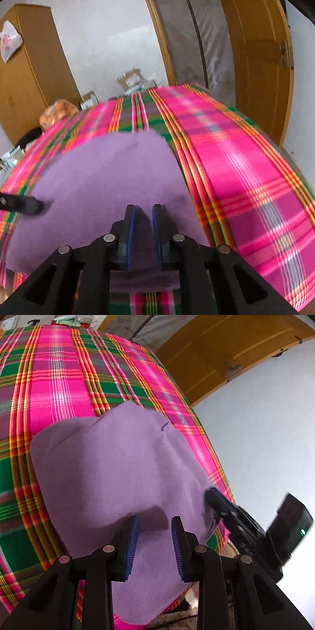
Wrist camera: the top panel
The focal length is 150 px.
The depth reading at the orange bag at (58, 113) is 30.8in.
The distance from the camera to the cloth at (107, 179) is 6.3in.
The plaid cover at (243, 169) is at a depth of 7.2in.
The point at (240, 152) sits 8.3in from the camera.
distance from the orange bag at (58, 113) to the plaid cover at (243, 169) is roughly 39.8in
